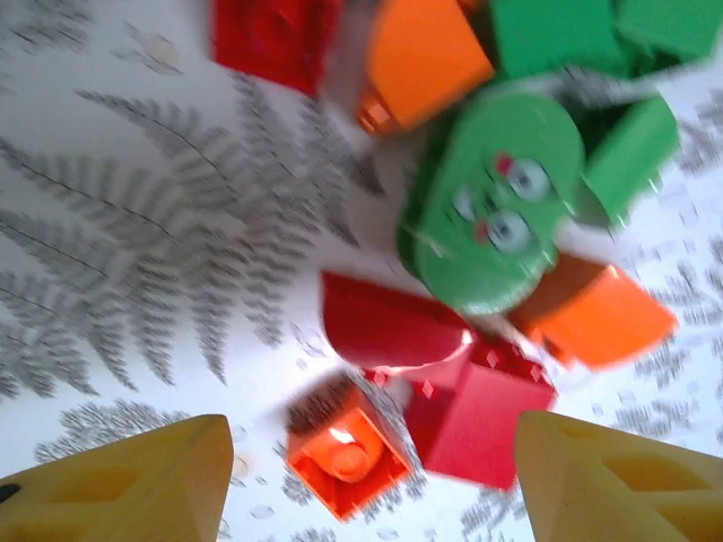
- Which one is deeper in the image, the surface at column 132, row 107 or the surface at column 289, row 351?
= surface at column 289, row 351
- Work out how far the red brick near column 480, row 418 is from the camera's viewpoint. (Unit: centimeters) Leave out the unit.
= 13.5
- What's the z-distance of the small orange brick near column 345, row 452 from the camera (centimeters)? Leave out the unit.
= 15.3
